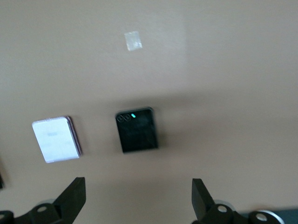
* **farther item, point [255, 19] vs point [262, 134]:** point [262, 134]
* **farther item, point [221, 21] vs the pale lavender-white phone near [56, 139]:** the pale lavender-white phone near [56, 139]
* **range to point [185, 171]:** 14.6 inches
